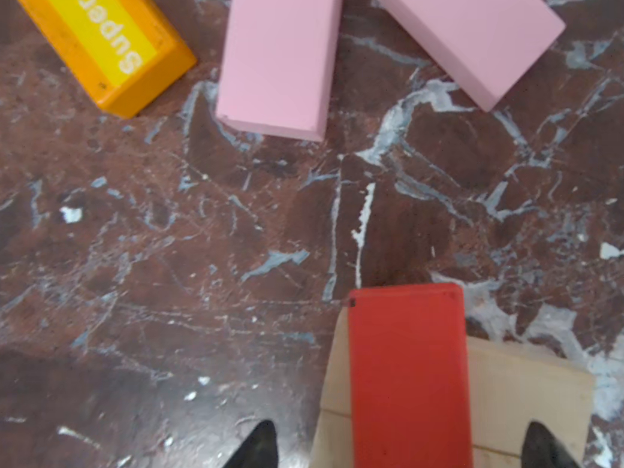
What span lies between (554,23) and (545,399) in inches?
3.99

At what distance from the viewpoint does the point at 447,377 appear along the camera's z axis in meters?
0.098

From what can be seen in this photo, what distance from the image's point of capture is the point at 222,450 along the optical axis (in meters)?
0.139

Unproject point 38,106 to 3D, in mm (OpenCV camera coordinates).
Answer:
(-85, -39, 149)

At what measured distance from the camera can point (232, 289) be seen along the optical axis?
138 millimetres

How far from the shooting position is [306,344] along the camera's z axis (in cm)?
13.4

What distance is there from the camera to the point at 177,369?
0.142 metres

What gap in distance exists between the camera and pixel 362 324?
0.102 meters

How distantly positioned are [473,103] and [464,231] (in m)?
0.039

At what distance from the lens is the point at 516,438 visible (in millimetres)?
107

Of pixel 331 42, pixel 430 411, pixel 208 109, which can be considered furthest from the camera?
pixel 208 109

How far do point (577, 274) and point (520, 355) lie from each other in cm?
3.2

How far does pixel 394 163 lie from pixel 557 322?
0.071 metres

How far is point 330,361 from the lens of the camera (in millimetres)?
118

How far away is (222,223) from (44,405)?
0.076m

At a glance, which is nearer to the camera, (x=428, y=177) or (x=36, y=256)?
(x=428, y=177)

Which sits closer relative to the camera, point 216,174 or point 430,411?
point 430,411

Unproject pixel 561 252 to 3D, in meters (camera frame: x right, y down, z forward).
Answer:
(0.080, 0.006, 0.117)

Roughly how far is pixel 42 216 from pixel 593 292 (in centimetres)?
17.7

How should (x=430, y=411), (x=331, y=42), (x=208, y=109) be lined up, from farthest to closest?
(x=208, y=109) > (x=331, y=42) > (x=430, y=411)

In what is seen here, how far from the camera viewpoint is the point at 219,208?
138 mm

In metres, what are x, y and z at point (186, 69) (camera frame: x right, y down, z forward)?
(-0.038, -0.049, 0.137)

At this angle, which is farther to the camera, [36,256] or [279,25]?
[36,256]
